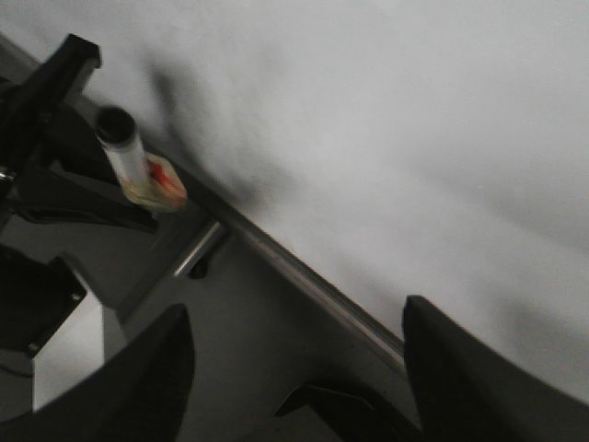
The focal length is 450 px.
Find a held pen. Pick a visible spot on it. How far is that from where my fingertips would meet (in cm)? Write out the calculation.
Where the fingertips would meet: pixel (300, 333), depth ~ 11.7 cm
Held pen: pixel (124, 152), depth ~ 23.1 cm
Forward = object depth - fingertip depth = 23.1 - 11.7 = 11.4 cm
Right of the fingertips ~ -8.9 cm
Down from the fingertips ~ -6.2 cm
Total distance = sqrt(forward**2 + right**2 + down**2) = sqrt(11.4**2 + (-8.9)**2 + (-6.2)**2) = 15.7 cm
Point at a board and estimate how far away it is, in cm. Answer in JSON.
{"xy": [386, 121], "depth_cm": 20.2}
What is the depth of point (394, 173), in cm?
20.9
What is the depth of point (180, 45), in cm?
31.3
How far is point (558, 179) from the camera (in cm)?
15.6
